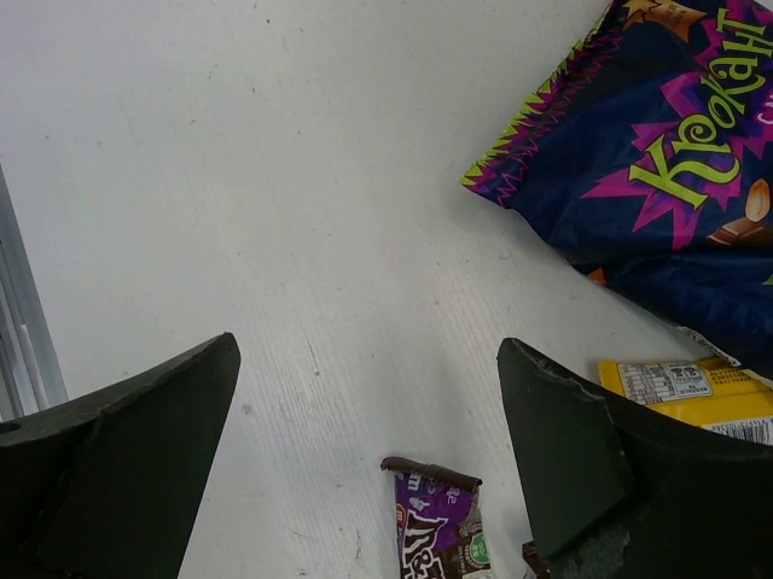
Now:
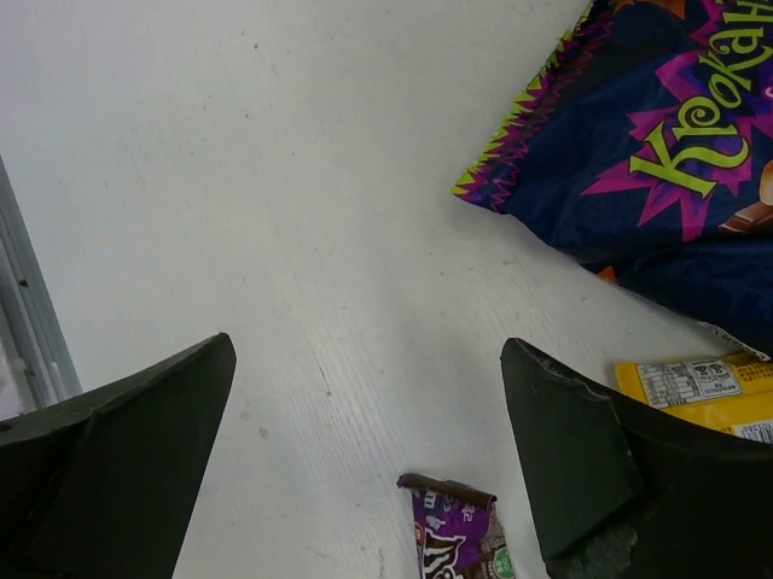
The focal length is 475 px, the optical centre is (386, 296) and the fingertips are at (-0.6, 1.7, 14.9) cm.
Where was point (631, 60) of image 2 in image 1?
[637, 75]
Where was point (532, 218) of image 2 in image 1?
[534, 215]
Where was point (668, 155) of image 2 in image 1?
[666, 166]
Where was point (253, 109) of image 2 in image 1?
[260, 83]
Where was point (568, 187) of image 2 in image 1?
[570, 189]
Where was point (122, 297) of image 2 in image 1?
[107, 263]
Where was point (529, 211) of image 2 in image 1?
[532, 208]
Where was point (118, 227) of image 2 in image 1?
[109, 189]
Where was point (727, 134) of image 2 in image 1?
[721, 152]
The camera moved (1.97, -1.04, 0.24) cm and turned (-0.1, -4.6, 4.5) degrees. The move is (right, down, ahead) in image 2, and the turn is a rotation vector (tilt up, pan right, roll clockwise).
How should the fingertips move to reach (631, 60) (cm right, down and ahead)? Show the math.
In image 1: (637, 75)
Lens distortion: small
Corrected for the turn = (637, 75) rotated by (0.1, 4.6, -4.5) degrees = (669, 42)
Parallax in x = 669 - 631 = 38 px
Pixels from centre = 669 - 386 = 283 px
Depth = (focal length * move right - pixels from centre * move ahead) / parallax = (475 * 1.97 - 283 * 0.24) / 38 = (935.75 - 67.92) / 38 = 867.83 / 38 = 22.8 cm
Right of the camera ≈ 11.9 cm
Down from the camera ≈ -11.5 cm
From the fingertips = (right, down, depth) - fingertips = (11.9, -11.5, 22.8) - (-0.6, 1.7, 14.9) = (12.5, -13.2, 7.9) cm
Between the fingers? no
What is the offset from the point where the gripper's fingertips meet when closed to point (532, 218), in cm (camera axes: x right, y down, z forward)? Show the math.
In image 1: (534, 215)
Lens distortion: small
Corrected for the turn = (534, 215) rotated by (0.1, 4.6, -4.5) degrees = (570, 199)
Parallax in x = 570 - 532 = 38 px
Pixels from centre = 570 - 386 = 184 px
Depth = (focal length * move right - pixels from centre * move ahead) / parallax = (475 * 1.97 - 184 * 0.24) / 38 = (935.75 - 44.16) / 38 = 891.59 / 38 = 23.5 cm
Right of the camera = (x - centre x) * depth / focal length = (532 - 386) * 23.5 / 475 = 7.2 cm
Down from the camera = (y - centre y) * depth / focal length = (218 - 296) * 23.5 / 475 = -3.9 cm
From the fingertips = (right, down, depth) - fingertips = (7.2, -3.9, 23.5) - (-0.6, 1.7, 14.9) = (7.8, -5.6, 8.6) cm
Between the fingers? no
